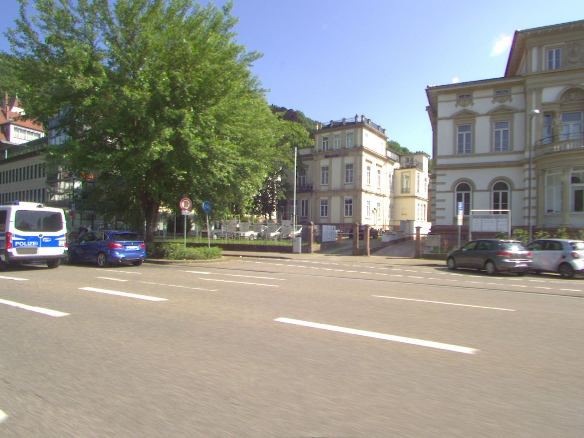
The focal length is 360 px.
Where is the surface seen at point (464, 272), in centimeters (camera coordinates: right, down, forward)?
(780, 232, 1572)

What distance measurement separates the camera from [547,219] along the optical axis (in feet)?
72.2

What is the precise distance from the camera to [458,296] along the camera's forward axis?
8726 millimetres

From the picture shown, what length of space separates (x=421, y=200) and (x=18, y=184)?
60423mm

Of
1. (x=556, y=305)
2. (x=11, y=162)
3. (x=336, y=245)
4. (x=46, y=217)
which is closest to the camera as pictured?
(x=556, y=305)

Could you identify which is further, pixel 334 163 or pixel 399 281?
pixel 334 163

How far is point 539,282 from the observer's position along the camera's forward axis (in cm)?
1217

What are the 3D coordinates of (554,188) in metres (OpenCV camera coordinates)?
(17.16, -1.90, 22.44)

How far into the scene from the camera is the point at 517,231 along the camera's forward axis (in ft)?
78.8

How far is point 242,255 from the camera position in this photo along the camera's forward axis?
24274 mm

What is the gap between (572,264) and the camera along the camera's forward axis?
13223 mm

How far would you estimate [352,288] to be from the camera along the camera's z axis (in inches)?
391

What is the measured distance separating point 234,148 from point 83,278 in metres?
8.49

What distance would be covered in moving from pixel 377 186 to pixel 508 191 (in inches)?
925

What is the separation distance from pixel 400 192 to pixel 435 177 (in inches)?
847

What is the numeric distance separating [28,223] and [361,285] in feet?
41.3

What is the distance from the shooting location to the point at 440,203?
26394 millimetres

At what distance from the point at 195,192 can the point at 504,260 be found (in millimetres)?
15192

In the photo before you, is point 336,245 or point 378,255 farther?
point 336,245

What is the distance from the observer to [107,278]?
11.4 m

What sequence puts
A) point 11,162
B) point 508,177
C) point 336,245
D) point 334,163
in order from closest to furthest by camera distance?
point 508,177 → point 336,245 → point 334,163 → point 11,162

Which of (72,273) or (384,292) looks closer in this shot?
(384,292)

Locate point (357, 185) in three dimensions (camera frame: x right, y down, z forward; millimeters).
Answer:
(8152, -3983, 44248)
